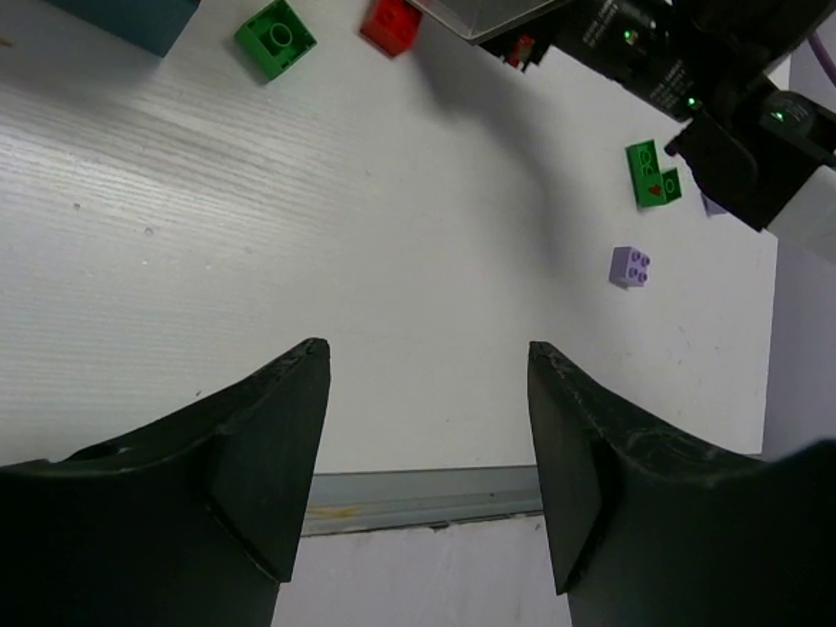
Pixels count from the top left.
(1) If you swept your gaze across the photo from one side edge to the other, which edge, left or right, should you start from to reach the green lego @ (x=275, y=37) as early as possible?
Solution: left
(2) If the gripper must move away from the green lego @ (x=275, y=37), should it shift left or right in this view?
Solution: right
